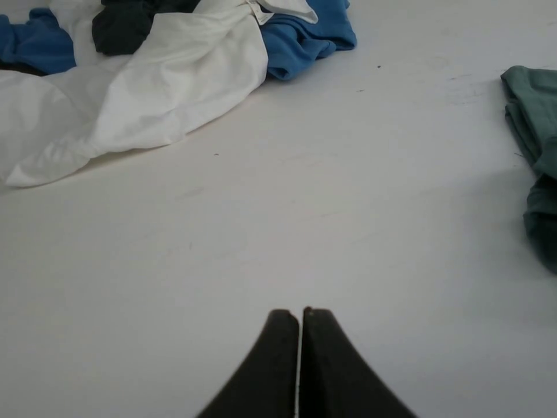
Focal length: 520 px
Tell me the distance from the camera to the spot at <491, 377>. Use millimetres. No need to be exact. Answer in JSON. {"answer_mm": 237}
Could you estimate how far the spot at <435, 294> is from the camera (millimetres)? No need to be exact. Answer in JSON. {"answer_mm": 277}
closer to camera: the spot at <342, 319> or the spot at <532, 138>? Answer in JSON. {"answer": "spot at <342, 319>"}
